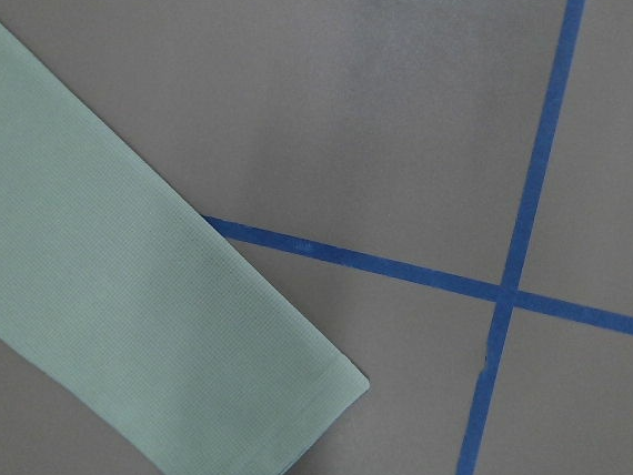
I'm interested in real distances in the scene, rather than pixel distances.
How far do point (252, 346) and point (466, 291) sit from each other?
0.13 m

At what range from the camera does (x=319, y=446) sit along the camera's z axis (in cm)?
30.5

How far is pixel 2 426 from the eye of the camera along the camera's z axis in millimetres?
315

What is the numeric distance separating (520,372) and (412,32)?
20.9 centimetres

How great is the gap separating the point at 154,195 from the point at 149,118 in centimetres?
4.8

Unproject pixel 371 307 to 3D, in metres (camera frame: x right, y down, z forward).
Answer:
(0.032, 0.042, 0.304)

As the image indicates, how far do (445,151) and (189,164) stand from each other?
15.3cm

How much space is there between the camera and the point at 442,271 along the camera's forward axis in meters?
0.30

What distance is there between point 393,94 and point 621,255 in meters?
0.16

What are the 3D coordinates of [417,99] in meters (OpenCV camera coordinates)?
(0.059, -0.082, 0.303)

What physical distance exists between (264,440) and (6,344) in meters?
0.17

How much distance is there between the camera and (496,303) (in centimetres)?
30.0

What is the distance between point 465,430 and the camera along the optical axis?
0.30 metres

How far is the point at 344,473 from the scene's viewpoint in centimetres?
30.4

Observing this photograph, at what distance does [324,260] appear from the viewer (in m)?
0.31

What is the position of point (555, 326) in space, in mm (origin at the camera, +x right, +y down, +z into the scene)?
(138, 52, 298)

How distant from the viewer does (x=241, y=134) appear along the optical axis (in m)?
0.31

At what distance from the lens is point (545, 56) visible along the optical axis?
0.30m
